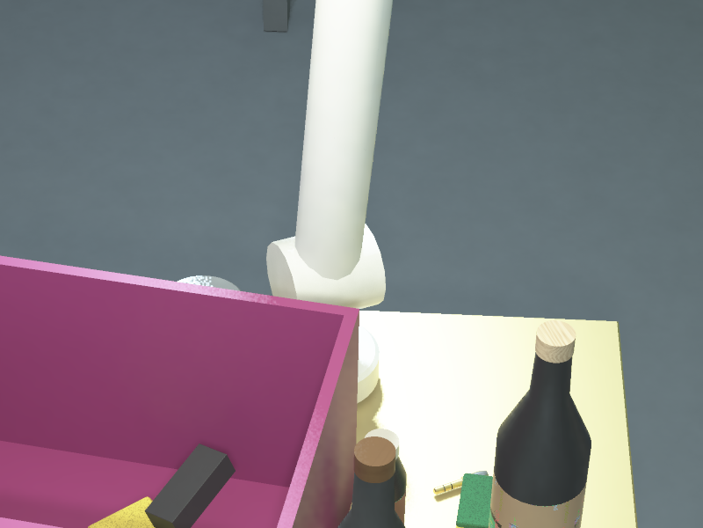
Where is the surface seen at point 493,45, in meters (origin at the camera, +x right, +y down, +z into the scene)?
(0.264, -0.406, 3.574)

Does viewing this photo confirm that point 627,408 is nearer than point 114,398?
No

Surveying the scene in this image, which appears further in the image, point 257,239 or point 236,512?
point 257,239

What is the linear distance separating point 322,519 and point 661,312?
1517 mm

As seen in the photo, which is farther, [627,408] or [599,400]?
[627,408]

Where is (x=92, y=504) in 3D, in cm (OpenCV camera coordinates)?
(-23.3, 21.6, 173.1)

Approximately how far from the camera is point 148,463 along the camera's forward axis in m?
1.77

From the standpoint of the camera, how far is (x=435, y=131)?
11.023ft

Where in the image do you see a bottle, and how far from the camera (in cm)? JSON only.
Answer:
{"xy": [543, 444], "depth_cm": 150.8}

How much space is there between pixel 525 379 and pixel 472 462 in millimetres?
126

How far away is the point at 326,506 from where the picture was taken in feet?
5.20

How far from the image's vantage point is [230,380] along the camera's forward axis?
66.16 inches

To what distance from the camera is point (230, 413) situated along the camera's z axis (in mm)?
1706

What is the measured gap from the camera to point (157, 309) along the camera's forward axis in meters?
1.65

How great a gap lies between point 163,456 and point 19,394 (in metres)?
0.14

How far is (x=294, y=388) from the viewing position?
167.1cm

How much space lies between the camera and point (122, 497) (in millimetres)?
1738

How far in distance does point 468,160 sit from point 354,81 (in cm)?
174.1
